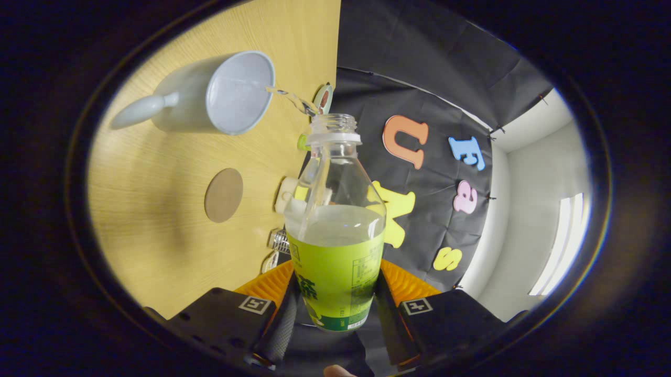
If I'm looking through this camera, how far away is point x=381, y=85? Tell me briefly.
Answer: Maybe 828 mm.
what depth is point x=237, y=170 at
Tell me briefly.
Answer: 317 mm.
Which lies at a shorter distance from the camera: the coaster @ x=224, y=195 or the bottle @ x=335, y=230? Tell me briefly.
Answer: It looks like the bottle is nearer.
Estimate the distance from the camera to point x=378, y=177. Tell me briefly.
Answer: I'd say 860 mm.
What distance is there between the coaster @ x=224, y=195 and the bottle @ x=335, y=230? Tell me briefly.
Answer: Close to 308 mm.
